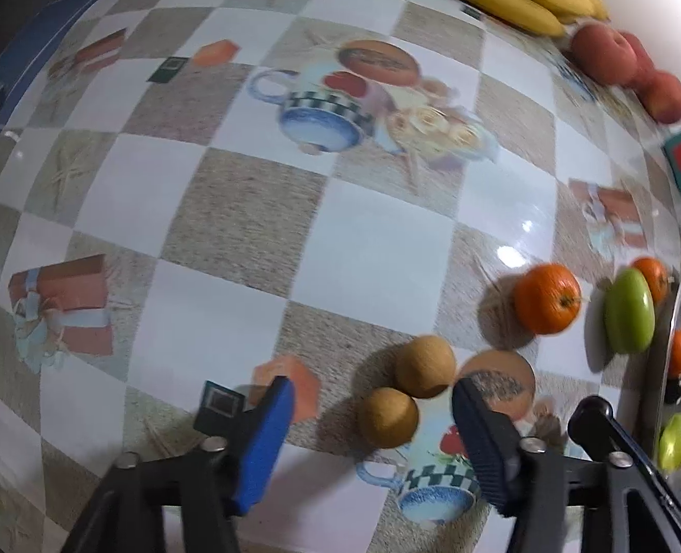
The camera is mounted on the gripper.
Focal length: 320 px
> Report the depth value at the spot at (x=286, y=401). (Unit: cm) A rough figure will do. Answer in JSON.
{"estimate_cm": 10}
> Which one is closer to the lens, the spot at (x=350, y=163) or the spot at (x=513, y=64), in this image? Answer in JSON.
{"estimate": "spot at (x=350, y=163)"}
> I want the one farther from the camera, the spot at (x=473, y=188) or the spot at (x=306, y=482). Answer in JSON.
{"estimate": "spot at (x=473, y=188)"}
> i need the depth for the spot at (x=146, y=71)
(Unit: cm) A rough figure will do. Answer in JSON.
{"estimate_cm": 15}
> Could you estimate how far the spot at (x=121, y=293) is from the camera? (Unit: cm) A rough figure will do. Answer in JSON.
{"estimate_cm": 13}
